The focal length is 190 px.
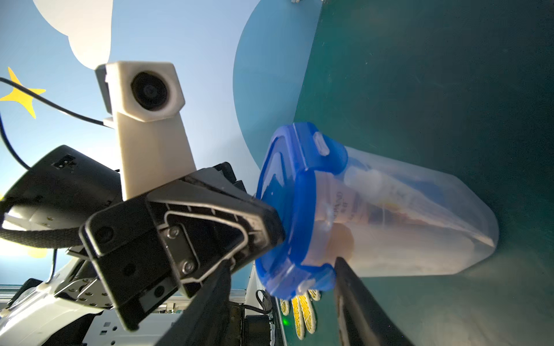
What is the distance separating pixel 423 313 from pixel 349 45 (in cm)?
35.8

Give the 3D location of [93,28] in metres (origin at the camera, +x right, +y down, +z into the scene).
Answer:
(-0.452, -0.302, 0.472)

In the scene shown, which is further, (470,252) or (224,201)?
(470,252)

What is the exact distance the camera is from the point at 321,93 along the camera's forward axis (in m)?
0.418

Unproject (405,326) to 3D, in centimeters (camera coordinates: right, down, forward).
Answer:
(11.2, 13.5, 17.0)

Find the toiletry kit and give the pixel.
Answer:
(368, 191)

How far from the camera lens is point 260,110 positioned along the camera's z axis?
0.598 meters

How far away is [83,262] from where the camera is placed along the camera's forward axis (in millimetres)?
200

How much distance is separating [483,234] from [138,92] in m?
0.222

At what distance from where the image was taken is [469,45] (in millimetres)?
159

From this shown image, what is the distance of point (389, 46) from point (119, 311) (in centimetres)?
34.0

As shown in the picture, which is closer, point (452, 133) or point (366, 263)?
point (366, 263)

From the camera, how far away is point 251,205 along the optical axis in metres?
0.089

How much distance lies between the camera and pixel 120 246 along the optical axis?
10.1 centimetres

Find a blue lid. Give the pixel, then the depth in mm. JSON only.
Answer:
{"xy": [295, 206], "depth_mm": 86}

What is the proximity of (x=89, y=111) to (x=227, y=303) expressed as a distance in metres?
0.669

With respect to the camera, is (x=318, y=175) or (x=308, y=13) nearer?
(x=318, y=175)

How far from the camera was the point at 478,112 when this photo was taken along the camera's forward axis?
5.72 inches

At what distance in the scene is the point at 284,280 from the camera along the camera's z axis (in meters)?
0.093
